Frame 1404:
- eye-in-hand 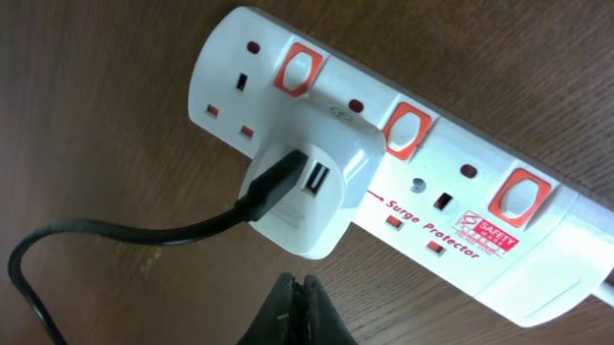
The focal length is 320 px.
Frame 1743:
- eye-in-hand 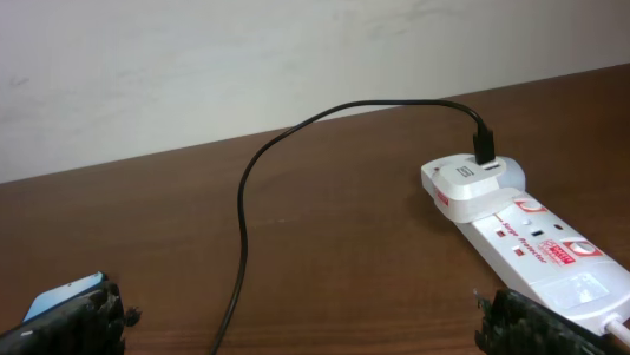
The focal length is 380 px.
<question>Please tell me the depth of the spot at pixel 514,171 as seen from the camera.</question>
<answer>12.3 inches</answer>
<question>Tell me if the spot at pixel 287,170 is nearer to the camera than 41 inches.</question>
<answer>yep</answer>
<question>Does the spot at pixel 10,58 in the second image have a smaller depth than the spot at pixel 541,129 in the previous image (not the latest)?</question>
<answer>nope</answer>
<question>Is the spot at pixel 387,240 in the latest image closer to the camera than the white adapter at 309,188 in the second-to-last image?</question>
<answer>nope</answer>
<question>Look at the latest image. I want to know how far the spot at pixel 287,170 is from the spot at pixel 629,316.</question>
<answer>14.5 inches</answer>
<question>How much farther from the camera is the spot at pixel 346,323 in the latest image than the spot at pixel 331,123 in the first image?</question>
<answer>6.9 inches</answer>
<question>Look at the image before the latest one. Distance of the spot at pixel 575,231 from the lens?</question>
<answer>5.1 inches</answer>
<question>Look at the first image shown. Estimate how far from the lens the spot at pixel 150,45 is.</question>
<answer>7.8 inches</answer>
